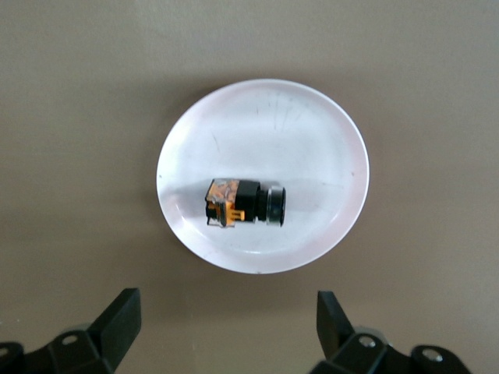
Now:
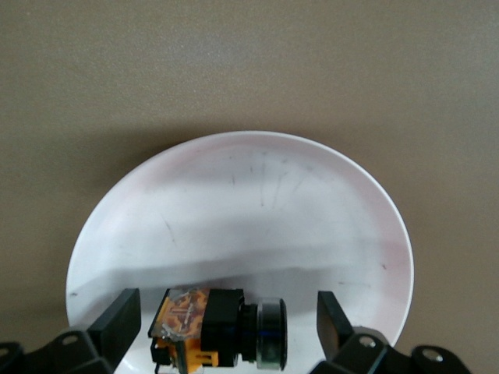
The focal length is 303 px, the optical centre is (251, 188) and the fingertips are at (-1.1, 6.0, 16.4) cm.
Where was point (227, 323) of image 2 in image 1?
[250, 196]
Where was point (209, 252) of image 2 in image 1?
[239, 157]
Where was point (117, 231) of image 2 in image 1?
[184, 141]
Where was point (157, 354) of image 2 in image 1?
[209, 211]
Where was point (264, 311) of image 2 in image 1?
[272, 193]
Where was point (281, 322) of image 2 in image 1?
[281, 199]
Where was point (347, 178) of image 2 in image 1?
[331, 113]
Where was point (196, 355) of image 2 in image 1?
[231, 213]
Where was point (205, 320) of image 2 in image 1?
[237, 194]
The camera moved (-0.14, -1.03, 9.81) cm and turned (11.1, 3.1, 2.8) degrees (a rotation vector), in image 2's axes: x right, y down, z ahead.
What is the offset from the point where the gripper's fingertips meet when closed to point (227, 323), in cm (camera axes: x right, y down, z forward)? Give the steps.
In image 1: (250, 196)
Lens distortion: small
Without the rotation = (250, 196) rotated by (-11.1, -3.1, -2.8) degrees = (235, 256)
Disparity in y = 256 - 323 = -67 px
Pixels from centre = 256 - 188 = 68 px
Depth = (focal length * move down - pixels from centre * move ahead) / disparity = (303 * (-1.03) - 68 * 9.81) / (-67) = (-312.09 - 667.08) / (-67) = -979.17 / (-67) = 14.6 cm
Right of the camera = (x - centre x) * depth / focal length = (227 - 251) * 14.6 / 303 = -1.2 cm
Down from the camera = (y - centre y) * depth / focal length = (323 - 188) * 14.6 / 303 = 6.5 cm
Offset = (right, down, depth) - fingertips = (-1.2, 6.5, 14.6) - (-1.1, 6.0, 16.4) = (-0.1, 0.5, -1.8) cm
Would the fingertips close on that exact spot? yes
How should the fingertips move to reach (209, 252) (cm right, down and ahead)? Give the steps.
In image 1: (239, 157)
Lens distortion: small
Without the rotation = (239, 157) rotated by (-11.1, -3.1, -2.8) degrees = (222, 217)
Disparity in y = 217 - 252 = -35 px
Pixels from centre = 217 - 188 = 29 px
Depth = (focal length * move down - pixels from centre * move ahead) / disparity = (303 * (-1.03) - 29 * 9.81) / (-35) = (-312.09 - 284.49) / (-35) = -596.58 / (-35) = 17.0 cm
Right of the camera = (x - centre x) * depth / focal length = (209 - 251) * 17.0 / 303 = -2.4 cm
Down from the camera = (y - centre y) * depth / focal length = (252 - 188) * 17.0 / 303 = 3.6 cm
Offset = (right, down, depth) - fingertips = (-2.4, 3.6, 17.0) - (-1.1, 6.0, 16.4) = (-1.3, -2.4, 0.6) cm
Would the fingertips close on that exact spot? no
